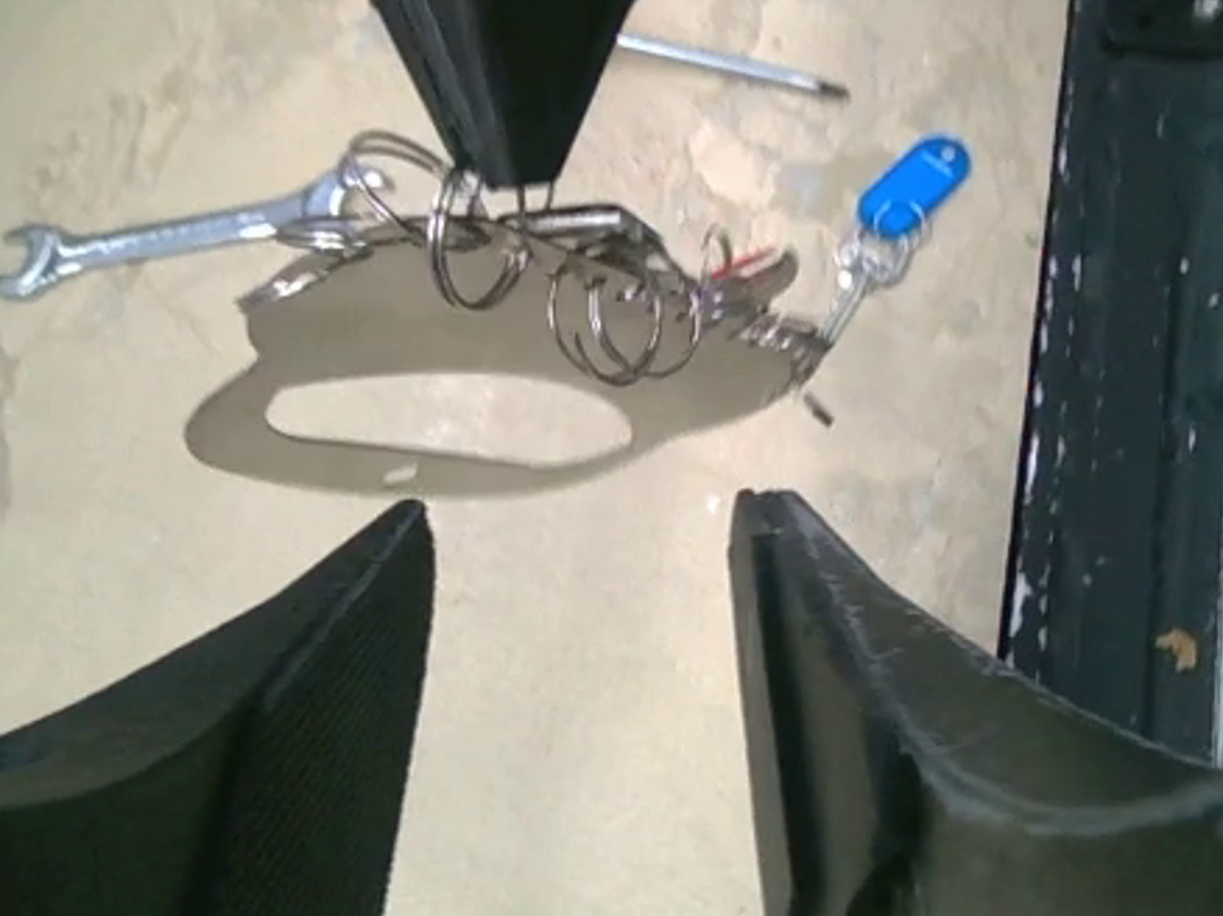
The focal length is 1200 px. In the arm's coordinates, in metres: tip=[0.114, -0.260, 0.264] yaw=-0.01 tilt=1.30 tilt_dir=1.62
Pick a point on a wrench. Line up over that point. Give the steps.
Wrench: pixel (65, 252)
Spot straight below the gripper: (796, 736)
Offset right in the picture: about -0.290 m
Offset up in the picture: about 0.193 m
Picture right, in the arm's axes = (cos(yaw), sin(yaw)) = (cos(-0.01), sin(-0.01)) = (1.000, -0.010)
Picture up, in the arm's axes = (-sin(yaw), cos(yaw)) = (0.010, 1.000)
Move = offset right * picture right + offset up * picture up = -0.290 * (1.000, -0.010) + 0.193 * (0.010, 1.000) = (-0.288, 0.196) m
Goal = tip + move = (0.114, -0.260) + (-0.288, 0.196) = (-0.174, -0.064) m
Length of the move = sqrt((-0.288)^2 + 0.196^2) = 0.348 m
Lined up to begin with (within 0.02 m)? 0.348 >= 0.02, so no
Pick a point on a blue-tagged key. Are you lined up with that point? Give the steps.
Blue-tagged key: pixel (920, 182)
Spot straight below the gripper: (796, 736)
Offset right in the picture: about 0.054 m
Offset up in the picture: about 0.189 m
Picture right, in the arm's axes = (cos(yaw), sin(yaw)) = (cos(-0.01), sin(-0.01)) = (1.000, -0.010)
Picture up, in the arm's axes = (-sin(yaw), cos(yaw)) = (0.010, 1.000)
Move = offset right * picture right + offset up * picture up = 0.054 * (1.000, -0.010) + 0.189 * (0.010, 1.000) = (0.056, 0.188) m
Goal = tip + move = (0.114, -0.260) + (0.056, 0.188) = (0.170, -0.072) m
Length of the move = sqrt(0.056^2 + 0.188^2) = 0.196 m
Lined up (within 0.02 m)? 0.196 >= 0.02, so no
